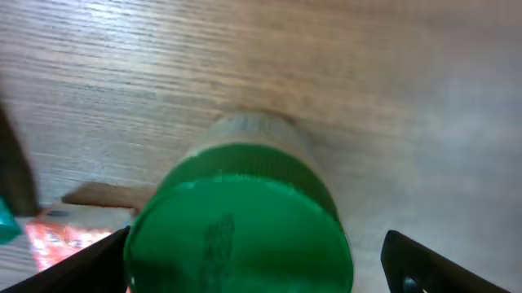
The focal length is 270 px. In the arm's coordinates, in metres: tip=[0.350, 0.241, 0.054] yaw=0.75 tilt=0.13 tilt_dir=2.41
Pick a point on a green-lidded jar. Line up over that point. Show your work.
Green-lidded jar: pixel (236, 220)
Spot straight below the gripper: (257, 242)
Gap right in the picture ≈ -0.006 m
Gap up in the picture ≈ 0.022 m
Picture right, in the arm's axes = (cos(yaw), sin(yaw)) = (cos(0.75), sin(0.75)) = (0.732, 0.682)
Picture up, in the arm's axes = (-sin(yaw), cos(yaw)) = (-0.682, 0.732)
Move = gap right · picture right + gap up · picture up = -0.006 · (0.732, 0.682) + 0.022 · (-0.682, 0.732) = (-0.019, 0.012) m
Target = tip + move = (0.350, 0.241) + (-0.019, 0.012) = (0.331, 0.253) m
Distance to move = √((-0.019)² + 0.012²) = 0.022 m
Lined up already (within 0.02 m)? 0.022 ≥ 0.02, so no
